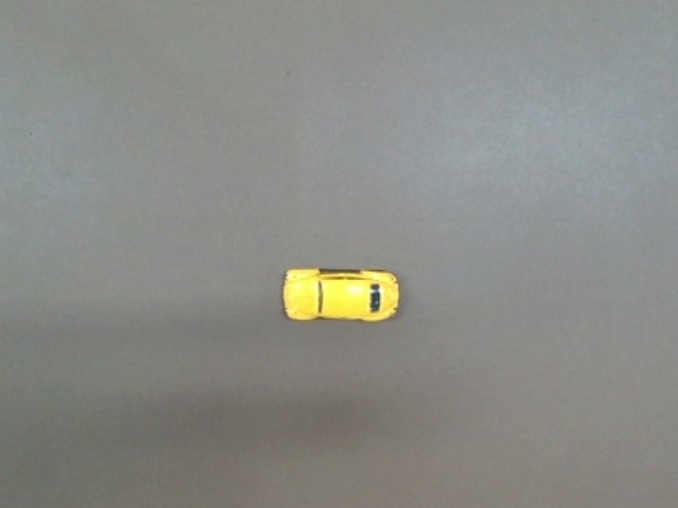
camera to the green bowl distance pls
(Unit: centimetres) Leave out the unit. Not in view
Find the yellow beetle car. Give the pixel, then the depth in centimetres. column 342, row 293, 57.1 cm
